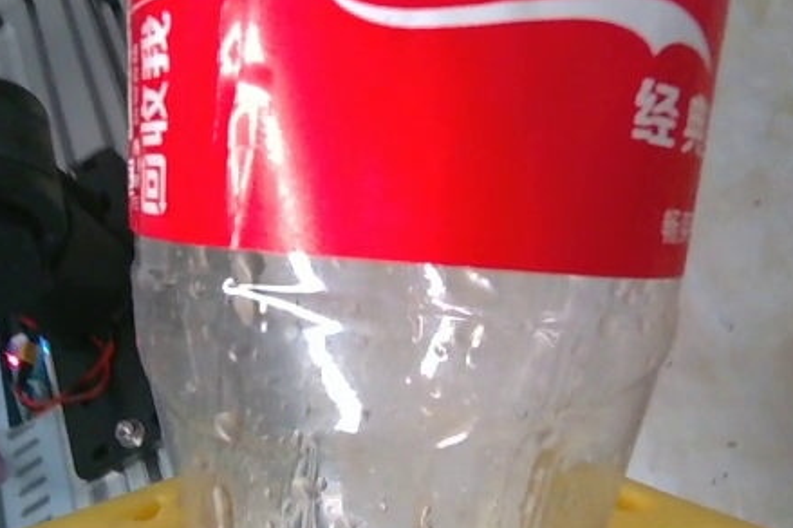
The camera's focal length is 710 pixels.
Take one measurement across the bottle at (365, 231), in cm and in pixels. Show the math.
Real size ≈ 5.2 cm
Endpoints: (134, 231), (689, 231)
Size in the image = 689 - 134 = 555 px
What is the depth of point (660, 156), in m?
0.060
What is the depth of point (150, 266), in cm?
6.9
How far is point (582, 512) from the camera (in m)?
0.064
